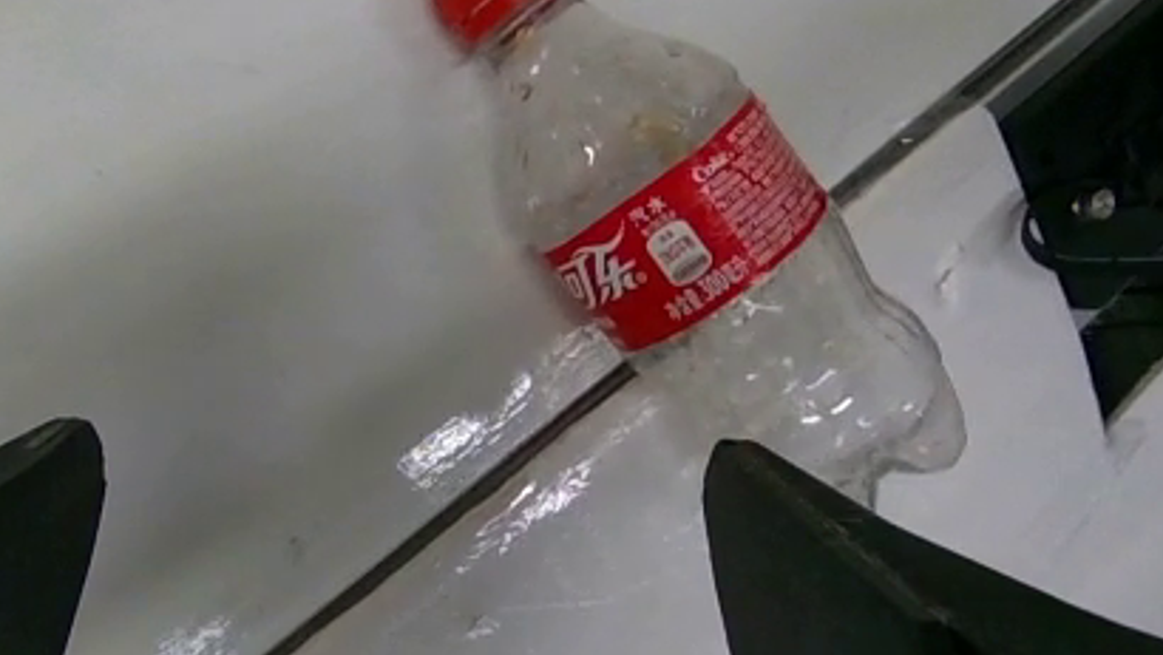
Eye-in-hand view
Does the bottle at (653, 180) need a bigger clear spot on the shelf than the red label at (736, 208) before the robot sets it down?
yes
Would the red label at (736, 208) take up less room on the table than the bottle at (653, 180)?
yes
